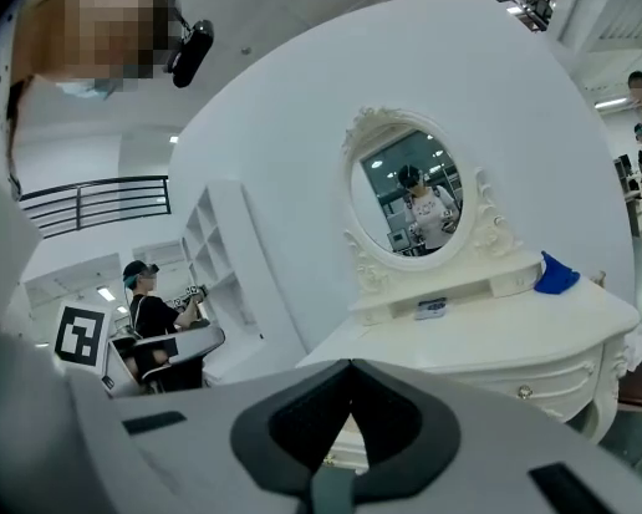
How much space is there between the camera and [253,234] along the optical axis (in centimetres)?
131.9

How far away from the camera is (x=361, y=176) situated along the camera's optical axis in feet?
2.586

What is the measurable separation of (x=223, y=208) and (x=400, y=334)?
128.2 centimetres

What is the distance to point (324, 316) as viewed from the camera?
3.639ft

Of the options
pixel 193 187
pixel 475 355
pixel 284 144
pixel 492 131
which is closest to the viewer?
pixel 475 355

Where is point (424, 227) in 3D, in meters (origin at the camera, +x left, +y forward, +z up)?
(-0.407, 0.669, 0.122)

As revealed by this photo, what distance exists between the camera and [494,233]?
48.6 cm

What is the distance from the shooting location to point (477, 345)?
325mm

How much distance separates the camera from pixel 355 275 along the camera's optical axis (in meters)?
0.907

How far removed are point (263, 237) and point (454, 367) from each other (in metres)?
1.283

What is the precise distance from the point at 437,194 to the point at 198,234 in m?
1.907

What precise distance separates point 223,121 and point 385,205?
1.714m

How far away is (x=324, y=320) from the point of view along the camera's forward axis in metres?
1.116

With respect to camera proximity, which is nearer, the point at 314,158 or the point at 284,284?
the point at 314,158

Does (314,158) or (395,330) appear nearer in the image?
(395,330)

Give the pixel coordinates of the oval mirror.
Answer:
(412, 202)

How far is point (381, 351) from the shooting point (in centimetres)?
52.0

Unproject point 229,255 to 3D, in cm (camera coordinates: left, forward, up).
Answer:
(57.8, 115.6, 1.0)
